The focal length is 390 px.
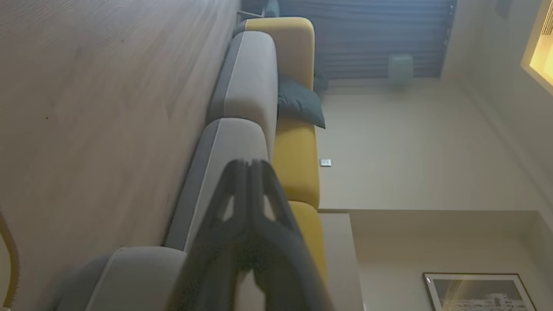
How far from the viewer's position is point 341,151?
325.1 cm

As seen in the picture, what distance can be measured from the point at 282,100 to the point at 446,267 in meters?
1.68

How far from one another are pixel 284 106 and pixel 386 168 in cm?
97.5

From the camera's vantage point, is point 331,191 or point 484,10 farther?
point 484,10

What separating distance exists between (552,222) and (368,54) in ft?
7.07

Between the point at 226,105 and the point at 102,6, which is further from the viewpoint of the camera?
the point at 226,105

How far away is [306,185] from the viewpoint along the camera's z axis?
2383 mm

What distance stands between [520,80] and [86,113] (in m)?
3.70

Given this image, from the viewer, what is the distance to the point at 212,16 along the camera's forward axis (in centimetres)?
228.5

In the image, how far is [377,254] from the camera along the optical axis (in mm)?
2930

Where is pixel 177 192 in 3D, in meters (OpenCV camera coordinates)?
(-0.418, 0.157, 1.615)

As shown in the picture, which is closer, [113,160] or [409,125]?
[113,160]

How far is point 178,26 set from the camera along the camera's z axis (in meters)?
1.61

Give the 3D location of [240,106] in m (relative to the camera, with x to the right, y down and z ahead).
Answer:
(-0.202, -0.268, 2.083)

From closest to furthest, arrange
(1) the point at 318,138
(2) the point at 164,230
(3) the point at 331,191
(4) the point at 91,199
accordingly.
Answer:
(4) the point at 91,199
(2) the point at 164,230
(3) the point at 331,191
(1) the point at 318,138

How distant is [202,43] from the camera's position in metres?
2.04

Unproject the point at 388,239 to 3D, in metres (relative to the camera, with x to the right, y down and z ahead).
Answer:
(0.827, 0.624, 2.978)

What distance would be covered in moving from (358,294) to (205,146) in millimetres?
1226

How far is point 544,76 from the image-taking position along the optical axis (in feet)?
10.69

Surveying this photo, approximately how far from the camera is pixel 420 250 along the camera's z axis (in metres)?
2.98

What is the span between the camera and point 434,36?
12.699 feet

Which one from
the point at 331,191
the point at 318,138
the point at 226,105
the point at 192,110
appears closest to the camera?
the point at 192,110

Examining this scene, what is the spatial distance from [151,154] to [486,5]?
372.8 cm
